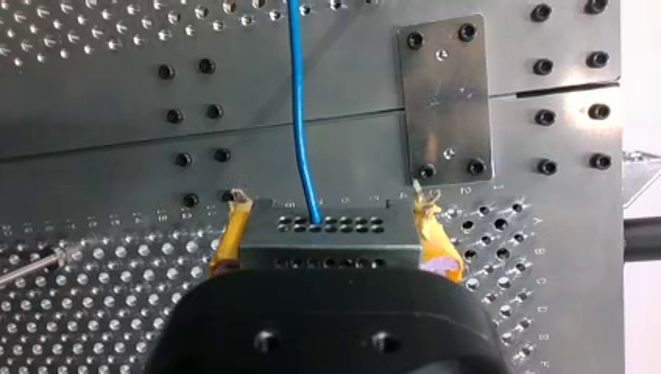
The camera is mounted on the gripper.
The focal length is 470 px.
[request] Let me check the distance from the spot at (150, 162) to the grey metal connector at (331, 234). Report lengths in millimeters. Digits only.
[reply] 269
[request] For my depth test, please say which of the grey metal connector at (331, 234) and the spot at (532, 89) is the farther object.
[reply] spot at (532, 89)
[request] Is the separation between the spot at (150, 162) and the camera under 200 mm?
[reply] no
[request] How much deeper does the spot at (180, 206) sit in the image than the spot at (579, 248)? Report lengths in millimeters. Digits only.
[reply] 47
[request] How far is the spot at (532, 89) to the spot at (571, 201)? Report lengths in millimeters. Digits only.
[reply] 75
